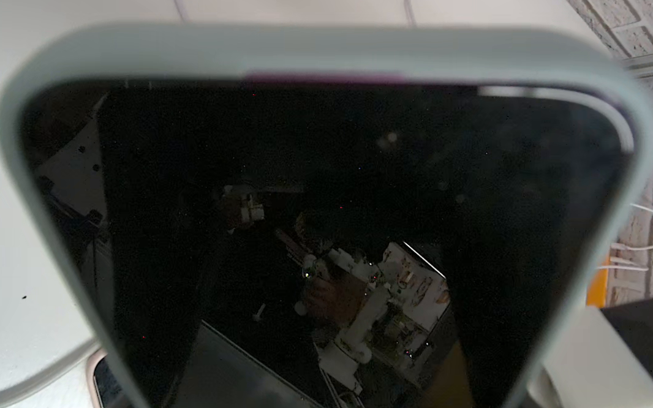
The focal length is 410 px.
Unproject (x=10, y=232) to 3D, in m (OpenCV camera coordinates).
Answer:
(-0.179, 0.014, 0.236)

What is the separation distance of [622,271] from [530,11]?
43.1 cm

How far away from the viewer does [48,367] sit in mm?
254

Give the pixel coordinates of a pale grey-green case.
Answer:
(321,50)

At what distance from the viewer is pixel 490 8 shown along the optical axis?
1.595ft

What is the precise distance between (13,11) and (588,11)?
71.7cm

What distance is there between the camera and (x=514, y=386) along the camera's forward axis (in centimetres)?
7.6

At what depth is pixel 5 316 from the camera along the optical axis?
24.0cm

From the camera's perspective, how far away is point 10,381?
0.802 feet

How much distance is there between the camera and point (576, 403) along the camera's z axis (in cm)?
10.6

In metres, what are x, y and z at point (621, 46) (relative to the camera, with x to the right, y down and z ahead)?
(0.495, -0.249, 0.663)

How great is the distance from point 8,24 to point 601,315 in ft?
1.003

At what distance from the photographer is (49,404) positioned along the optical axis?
25.6 cm

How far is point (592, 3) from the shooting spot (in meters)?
0.587
